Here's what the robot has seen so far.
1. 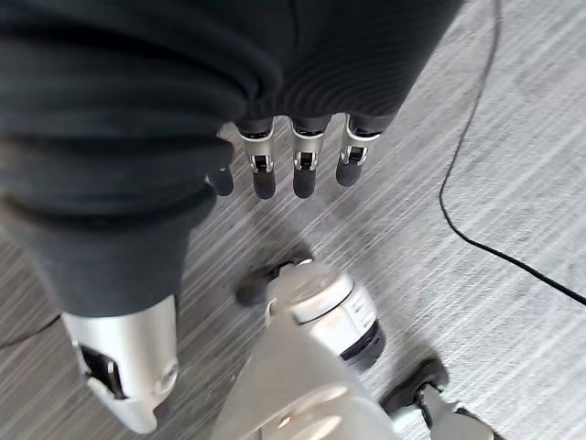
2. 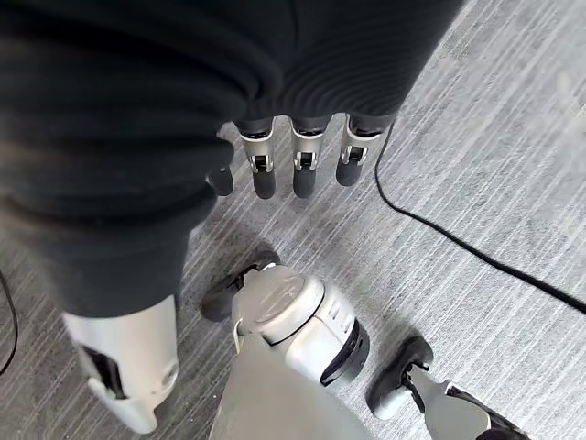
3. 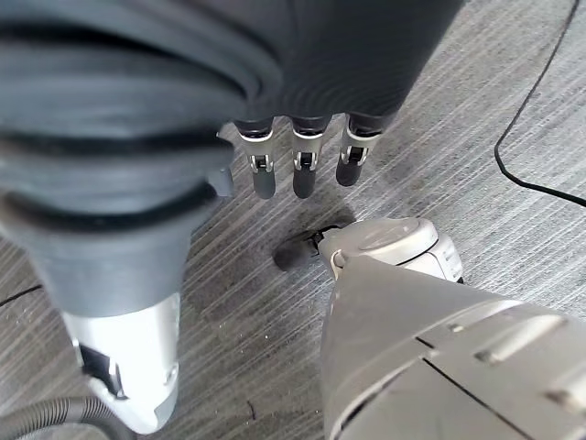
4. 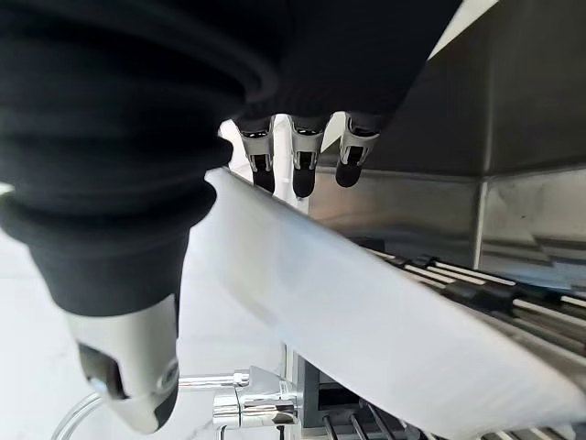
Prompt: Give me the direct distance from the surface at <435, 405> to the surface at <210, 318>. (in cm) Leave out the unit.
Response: 47.1

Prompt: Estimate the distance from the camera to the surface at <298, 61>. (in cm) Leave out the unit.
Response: 6.6

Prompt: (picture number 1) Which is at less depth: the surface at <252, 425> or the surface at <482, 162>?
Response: surface at <252, 425>

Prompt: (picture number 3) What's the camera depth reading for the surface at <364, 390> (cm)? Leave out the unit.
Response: 12.0

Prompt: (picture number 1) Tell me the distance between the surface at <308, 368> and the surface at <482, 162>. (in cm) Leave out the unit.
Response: 57.6

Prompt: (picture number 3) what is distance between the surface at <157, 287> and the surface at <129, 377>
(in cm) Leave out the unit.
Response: 3.4

